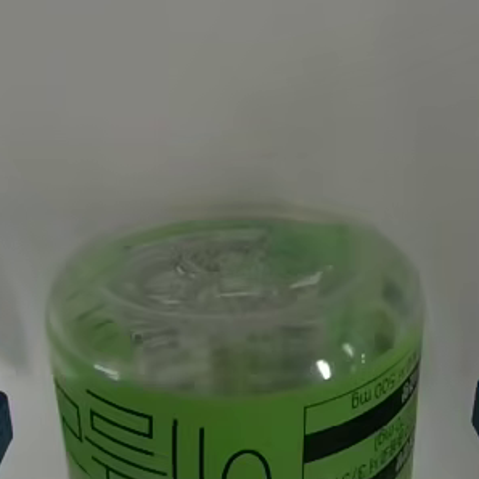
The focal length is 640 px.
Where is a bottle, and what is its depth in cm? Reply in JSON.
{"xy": [238, 447], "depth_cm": 8.3}
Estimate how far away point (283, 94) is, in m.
0.130
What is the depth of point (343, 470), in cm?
8.8
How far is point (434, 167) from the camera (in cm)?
13.3
